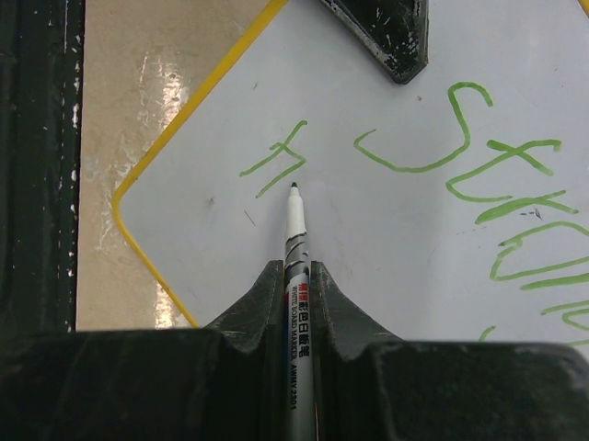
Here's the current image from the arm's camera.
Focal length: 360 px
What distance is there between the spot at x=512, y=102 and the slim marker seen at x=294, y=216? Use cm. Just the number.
9.1
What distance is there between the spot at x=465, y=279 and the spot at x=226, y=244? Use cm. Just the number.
12.8
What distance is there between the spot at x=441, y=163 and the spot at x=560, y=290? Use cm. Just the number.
6.7
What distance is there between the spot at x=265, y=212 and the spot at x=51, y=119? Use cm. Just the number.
19.7
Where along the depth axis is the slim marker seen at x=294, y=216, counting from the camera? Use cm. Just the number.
15.8
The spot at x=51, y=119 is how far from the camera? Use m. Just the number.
0.265
